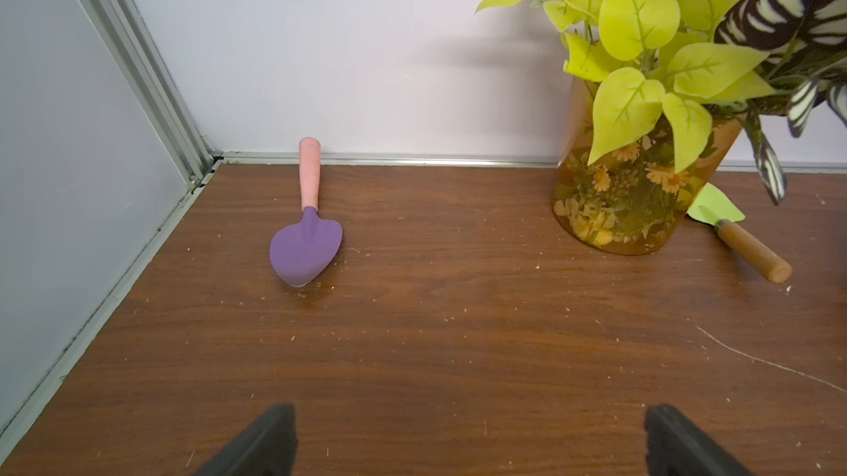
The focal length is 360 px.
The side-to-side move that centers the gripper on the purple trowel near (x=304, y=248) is 6.6 inches left.
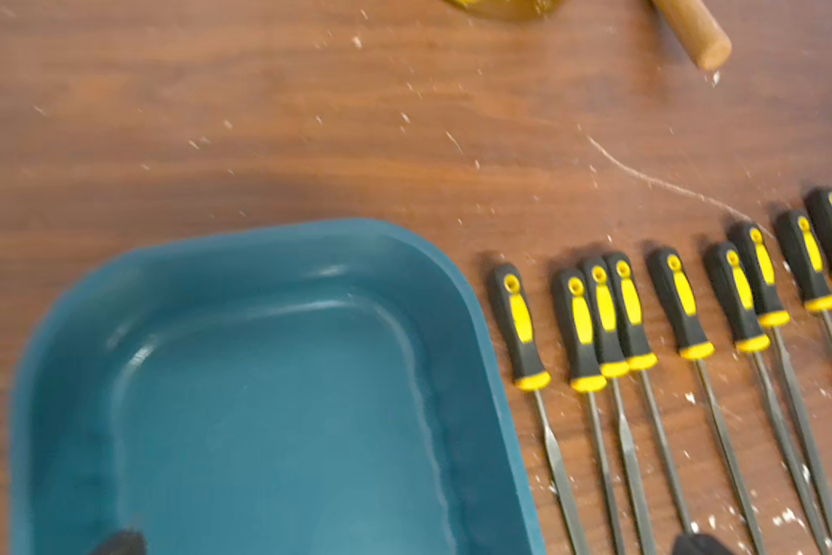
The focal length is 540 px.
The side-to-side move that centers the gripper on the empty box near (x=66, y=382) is 4.9 inches left.
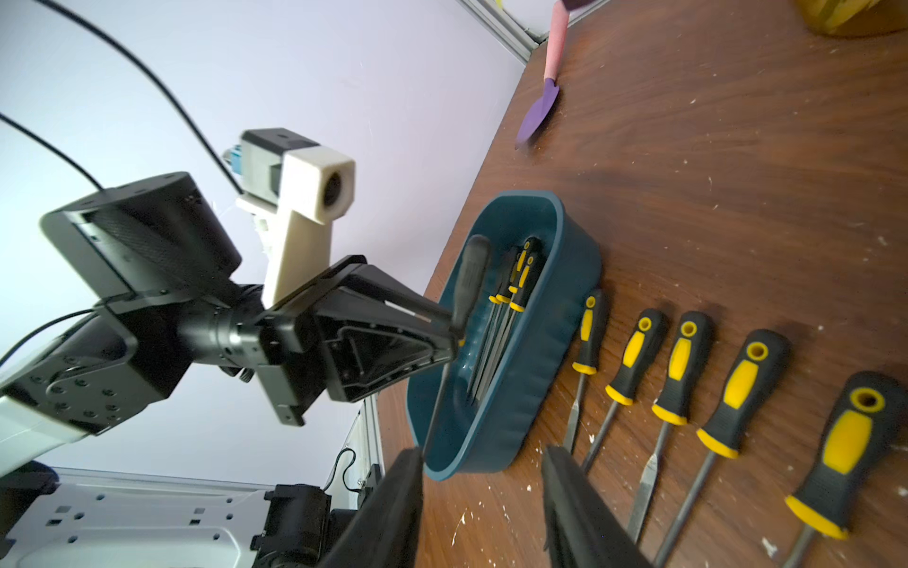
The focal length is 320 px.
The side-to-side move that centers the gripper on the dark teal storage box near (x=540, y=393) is 2.2 inches right.
